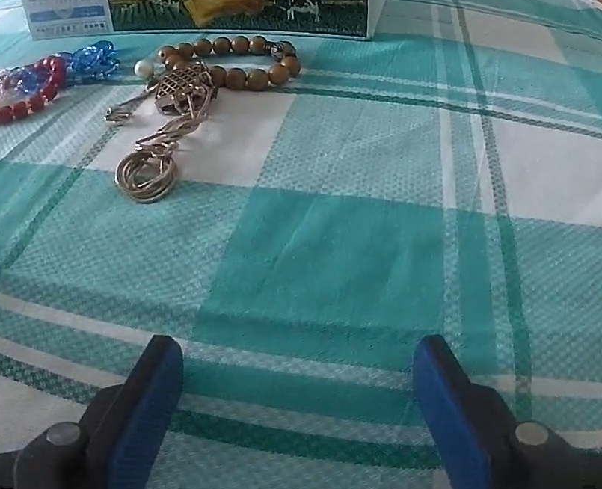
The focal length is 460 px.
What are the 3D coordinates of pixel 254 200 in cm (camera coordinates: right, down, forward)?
(-1.7, -1.6, 17.1)

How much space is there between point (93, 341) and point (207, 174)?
0.271 feet

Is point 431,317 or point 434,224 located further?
point 434,224

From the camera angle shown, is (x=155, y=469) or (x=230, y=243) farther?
(x=230, y=243)

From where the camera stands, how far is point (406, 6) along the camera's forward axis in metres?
0.328

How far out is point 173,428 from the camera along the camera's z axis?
0.111 meters

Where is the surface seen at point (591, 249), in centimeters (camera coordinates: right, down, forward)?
(11.3, 0.3, 15.3)

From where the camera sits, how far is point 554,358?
0.404 ft

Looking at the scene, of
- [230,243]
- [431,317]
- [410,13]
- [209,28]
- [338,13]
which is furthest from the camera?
[410,13]

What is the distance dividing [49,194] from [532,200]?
201 millimetres

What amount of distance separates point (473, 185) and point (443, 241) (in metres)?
0.038

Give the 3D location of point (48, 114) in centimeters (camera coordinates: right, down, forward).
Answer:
(-13.9, -7.0, 21.9)

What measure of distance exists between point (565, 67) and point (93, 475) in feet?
1.110

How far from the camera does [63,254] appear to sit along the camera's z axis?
0.151 meters

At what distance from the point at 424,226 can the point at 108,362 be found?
11.5 centimetres

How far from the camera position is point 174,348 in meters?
0.111

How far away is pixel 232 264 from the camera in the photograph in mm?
150

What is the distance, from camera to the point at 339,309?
138 millimetres

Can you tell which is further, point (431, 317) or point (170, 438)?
point (431, 317)

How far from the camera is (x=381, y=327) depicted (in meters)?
0.133

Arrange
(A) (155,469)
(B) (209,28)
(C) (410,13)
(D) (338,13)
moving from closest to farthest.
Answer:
(A) (155,469), (D) (338,13), (B) (209,28), (C) (410,13)

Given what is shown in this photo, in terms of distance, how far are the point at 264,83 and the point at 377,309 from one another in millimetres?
141

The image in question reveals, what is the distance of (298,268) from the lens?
149 millimetres
